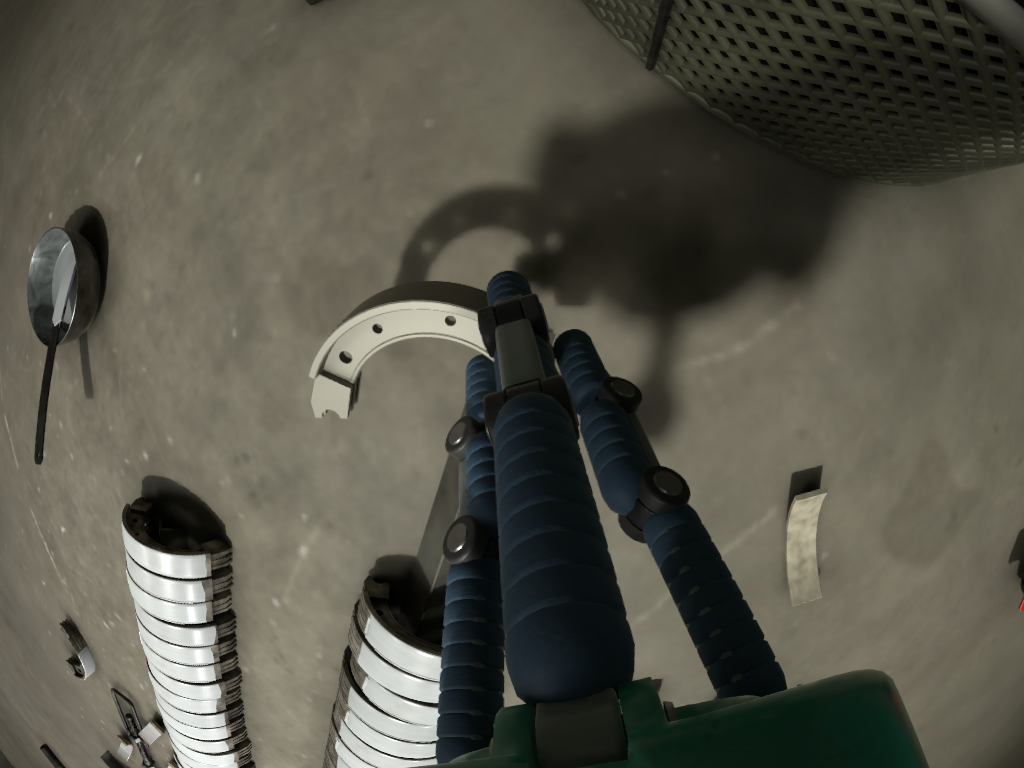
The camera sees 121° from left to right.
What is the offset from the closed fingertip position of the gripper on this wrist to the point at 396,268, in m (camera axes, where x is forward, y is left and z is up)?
(0.089, 0.071, 0.055)

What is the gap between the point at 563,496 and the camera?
0.07 m

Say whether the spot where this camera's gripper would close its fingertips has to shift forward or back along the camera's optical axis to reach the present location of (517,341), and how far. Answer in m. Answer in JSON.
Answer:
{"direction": "back", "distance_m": 0.055}

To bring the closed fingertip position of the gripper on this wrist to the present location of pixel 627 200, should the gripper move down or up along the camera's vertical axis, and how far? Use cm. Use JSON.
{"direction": "up", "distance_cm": 8.8}

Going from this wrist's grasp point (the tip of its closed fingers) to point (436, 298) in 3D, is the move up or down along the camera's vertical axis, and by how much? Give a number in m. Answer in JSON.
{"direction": "up", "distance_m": 0.019}

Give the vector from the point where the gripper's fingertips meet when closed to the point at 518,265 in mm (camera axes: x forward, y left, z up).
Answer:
(81, 2, 53)

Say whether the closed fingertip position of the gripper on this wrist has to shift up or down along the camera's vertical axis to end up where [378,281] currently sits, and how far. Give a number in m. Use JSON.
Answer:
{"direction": "up", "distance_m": 0.048}

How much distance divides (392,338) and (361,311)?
0.02 metres

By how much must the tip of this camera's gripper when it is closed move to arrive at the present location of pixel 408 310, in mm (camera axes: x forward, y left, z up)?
(-1, 43, 16)

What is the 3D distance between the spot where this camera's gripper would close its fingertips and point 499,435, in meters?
0.09

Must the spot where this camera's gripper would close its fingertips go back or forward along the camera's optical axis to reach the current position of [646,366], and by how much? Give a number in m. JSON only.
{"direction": "forward", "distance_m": 0.081}

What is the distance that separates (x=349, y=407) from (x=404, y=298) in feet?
0.19

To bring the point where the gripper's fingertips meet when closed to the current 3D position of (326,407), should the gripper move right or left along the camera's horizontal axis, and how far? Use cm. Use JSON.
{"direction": "left", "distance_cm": 8.4}

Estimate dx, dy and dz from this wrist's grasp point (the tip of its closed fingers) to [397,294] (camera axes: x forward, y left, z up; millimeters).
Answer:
(-4, 47, 22)

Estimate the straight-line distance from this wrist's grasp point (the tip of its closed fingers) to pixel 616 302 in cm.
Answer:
9.9

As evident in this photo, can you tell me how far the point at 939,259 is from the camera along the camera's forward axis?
8.69 inches

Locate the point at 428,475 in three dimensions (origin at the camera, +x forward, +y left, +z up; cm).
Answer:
(28.2, 5.0, -5.5)

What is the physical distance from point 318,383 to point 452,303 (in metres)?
0.07

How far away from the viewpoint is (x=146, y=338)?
0.30m

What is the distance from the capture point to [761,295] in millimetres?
243
